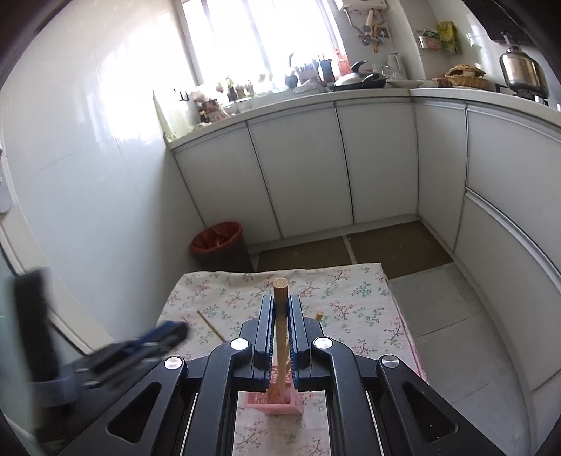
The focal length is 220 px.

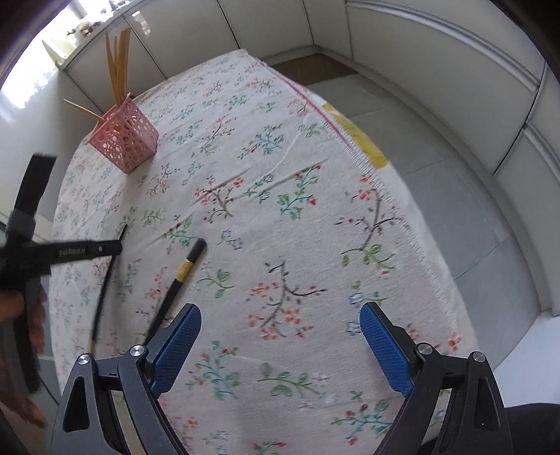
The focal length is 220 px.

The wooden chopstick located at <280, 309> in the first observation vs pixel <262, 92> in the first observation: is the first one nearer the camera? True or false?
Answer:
True
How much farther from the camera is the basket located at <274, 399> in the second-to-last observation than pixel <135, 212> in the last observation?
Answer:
36 mm
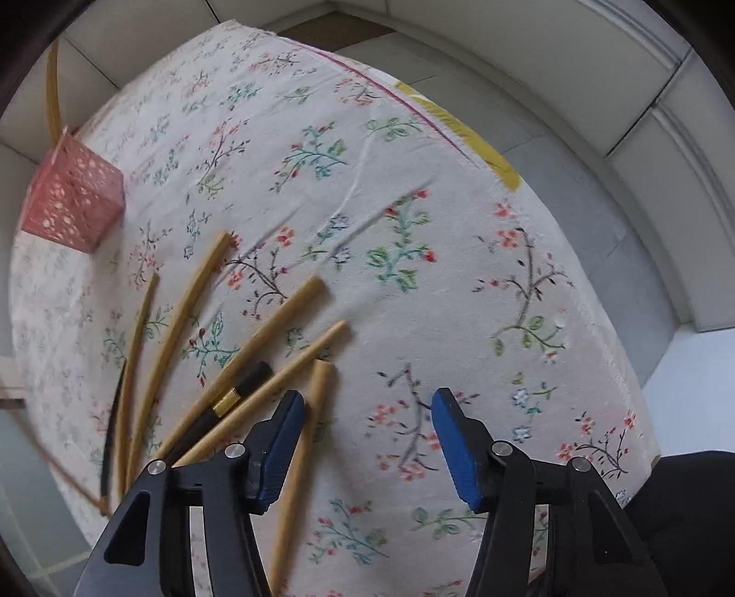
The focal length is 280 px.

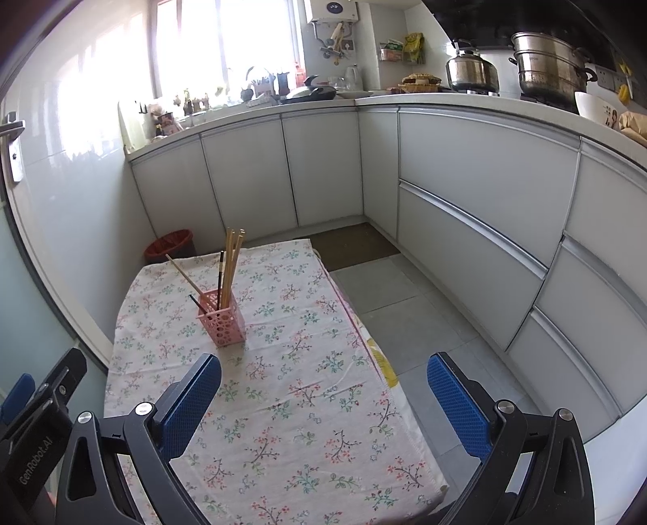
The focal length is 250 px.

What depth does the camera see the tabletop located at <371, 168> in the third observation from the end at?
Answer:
Around 157 mm
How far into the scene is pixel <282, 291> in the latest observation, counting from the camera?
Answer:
Around 607 mm
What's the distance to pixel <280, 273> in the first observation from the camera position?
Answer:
Around 598 mm
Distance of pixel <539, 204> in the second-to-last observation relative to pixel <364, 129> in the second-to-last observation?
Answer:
Around 110 mm
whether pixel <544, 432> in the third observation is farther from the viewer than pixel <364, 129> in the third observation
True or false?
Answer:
False
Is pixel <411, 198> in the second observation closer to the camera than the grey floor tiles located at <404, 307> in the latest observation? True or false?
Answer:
True
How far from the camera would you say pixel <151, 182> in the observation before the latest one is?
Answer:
Around 166 mm
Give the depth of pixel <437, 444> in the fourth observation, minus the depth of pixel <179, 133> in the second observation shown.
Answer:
260 mm
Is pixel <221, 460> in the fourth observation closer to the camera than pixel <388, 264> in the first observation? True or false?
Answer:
True
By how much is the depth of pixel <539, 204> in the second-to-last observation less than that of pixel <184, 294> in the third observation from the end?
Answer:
37 mm
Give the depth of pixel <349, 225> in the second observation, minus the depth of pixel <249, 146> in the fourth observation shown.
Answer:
-884 mm
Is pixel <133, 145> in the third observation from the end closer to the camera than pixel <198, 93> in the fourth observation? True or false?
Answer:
True
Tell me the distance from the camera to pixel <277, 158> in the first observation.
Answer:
Around 927 mm
